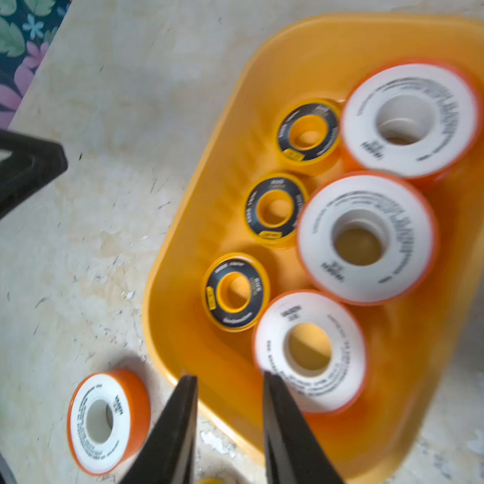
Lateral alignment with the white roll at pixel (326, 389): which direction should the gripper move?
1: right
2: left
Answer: 1: right
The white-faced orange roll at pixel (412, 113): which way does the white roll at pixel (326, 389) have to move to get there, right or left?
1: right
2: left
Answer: 1: right
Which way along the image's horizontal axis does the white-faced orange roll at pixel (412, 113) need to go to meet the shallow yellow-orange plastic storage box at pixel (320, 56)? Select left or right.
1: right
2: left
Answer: 2: left
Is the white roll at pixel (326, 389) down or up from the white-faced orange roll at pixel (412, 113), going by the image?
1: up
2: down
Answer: 2: down
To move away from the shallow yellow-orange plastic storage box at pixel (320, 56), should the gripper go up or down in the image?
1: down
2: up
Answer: 1: down
